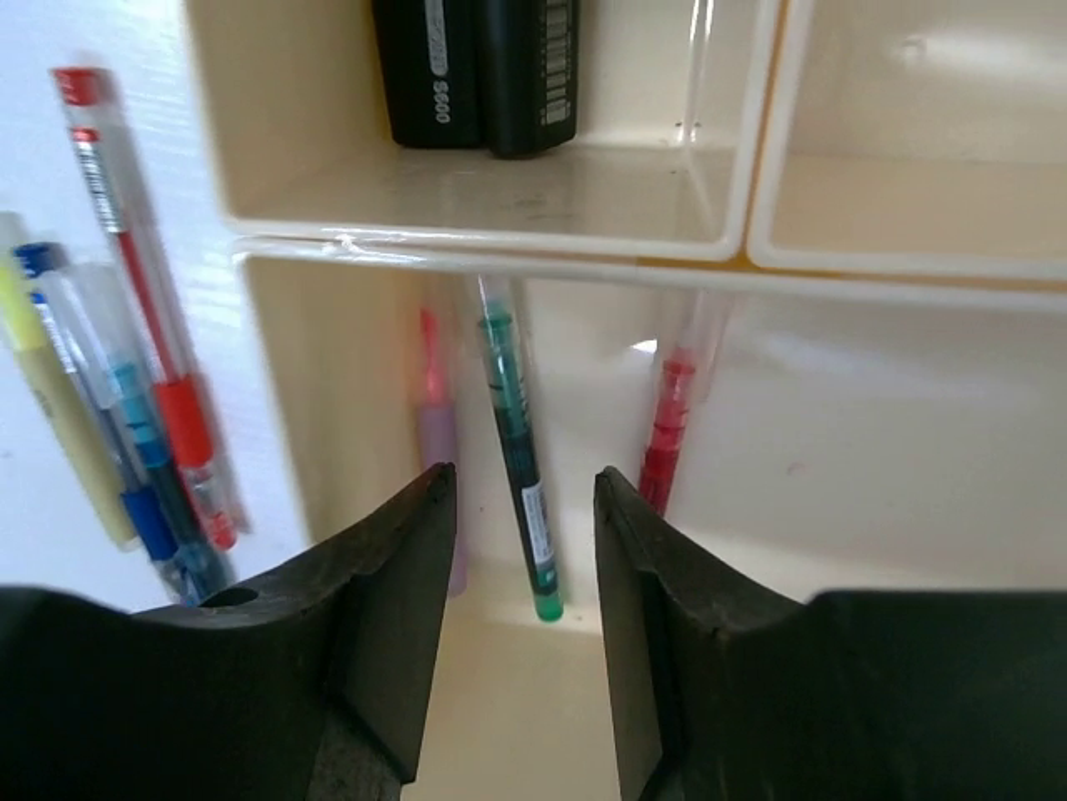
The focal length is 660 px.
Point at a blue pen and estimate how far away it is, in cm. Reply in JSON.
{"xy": [190, 568], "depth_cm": 23.5}
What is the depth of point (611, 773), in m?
0.19
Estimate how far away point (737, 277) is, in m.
0.09
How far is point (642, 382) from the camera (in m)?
0.17
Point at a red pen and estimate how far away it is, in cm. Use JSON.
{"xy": [79, 84], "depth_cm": 15.3}
